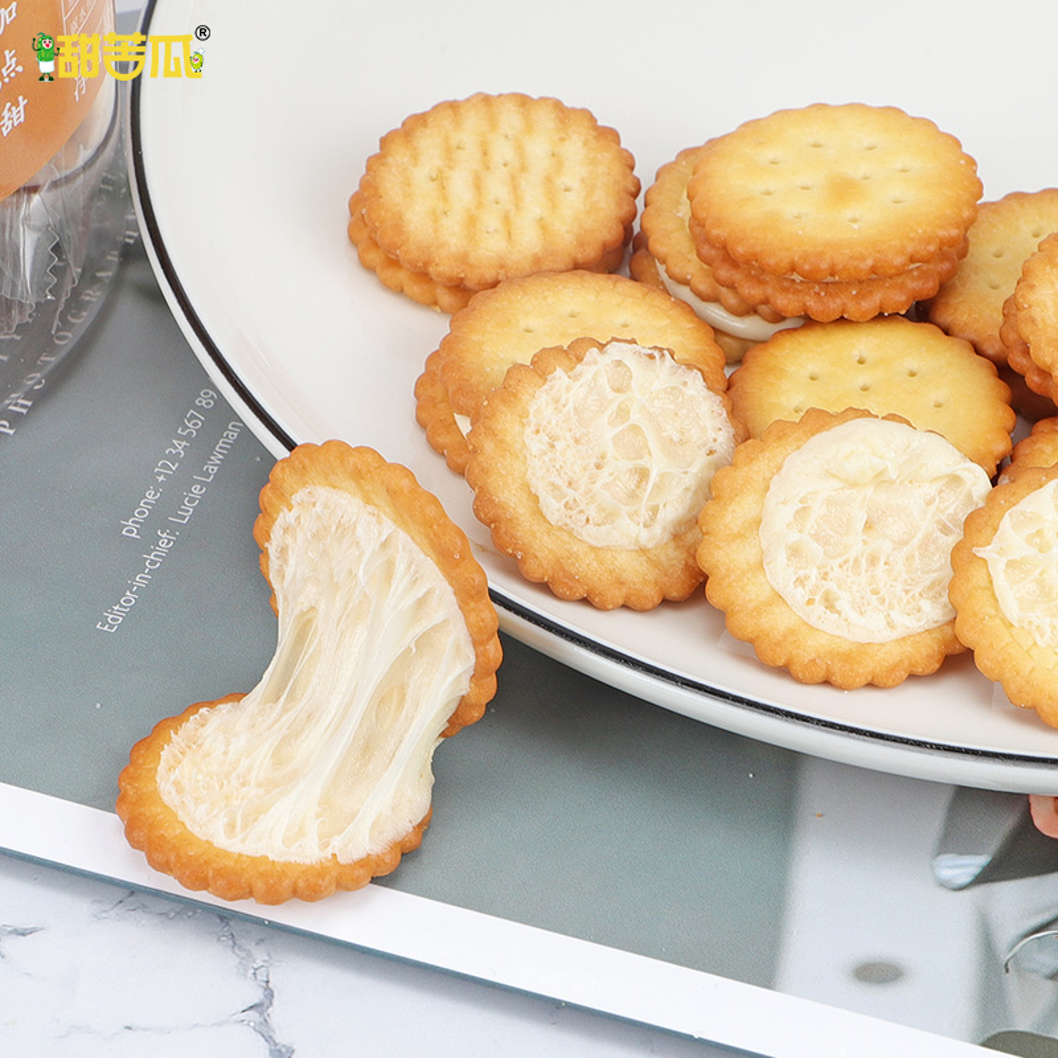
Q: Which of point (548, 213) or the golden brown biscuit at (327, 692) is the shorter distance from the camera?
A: The golden brown biscuit at (327, 692) sits closer.
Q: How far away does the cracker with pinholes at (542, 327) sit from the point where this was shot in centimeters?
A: 34.2 centimeters, roughly.
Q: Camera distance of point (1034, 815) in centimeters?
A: The camera is 31.5 centimeters from point (1034, 815).
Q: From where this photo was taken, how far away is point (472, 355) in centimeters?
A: Close to 33.6 centimeters.
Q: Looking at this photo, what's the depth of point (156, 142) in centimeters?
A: That's 36.6 centimeters.
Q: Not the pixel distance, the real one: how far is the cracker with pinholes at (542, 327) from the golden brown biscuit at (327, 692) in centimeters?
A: Just about 7.9 centimeters.
